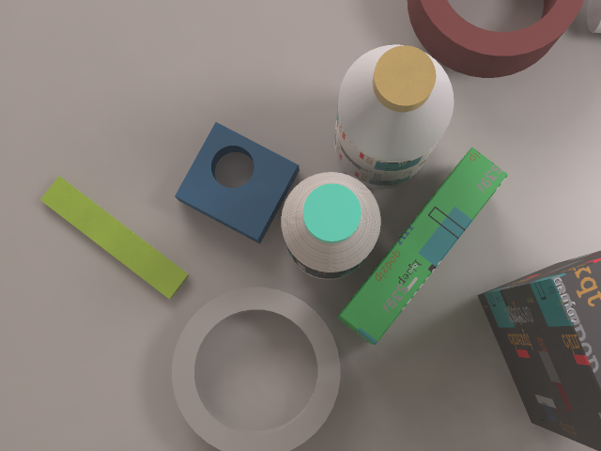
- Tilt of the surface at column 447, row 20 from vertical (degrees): 90
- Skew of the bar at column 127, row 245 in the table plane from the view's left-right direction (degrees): 37
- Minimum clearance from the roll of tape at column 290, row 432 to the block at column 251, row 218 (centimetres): 3
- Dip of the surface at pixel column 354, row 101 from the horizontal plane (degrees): 60
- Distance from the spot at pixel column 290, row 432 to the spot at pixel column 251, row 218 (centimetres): 13
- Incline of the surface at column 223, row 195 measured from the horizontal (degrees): 0
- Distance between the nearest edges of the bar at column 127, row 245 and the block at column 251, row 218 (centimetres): 3
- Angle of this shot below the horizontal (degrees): 83
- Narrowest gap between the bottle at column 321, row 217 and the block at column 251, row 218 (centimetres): 1
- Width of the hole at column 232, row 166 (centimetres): 3
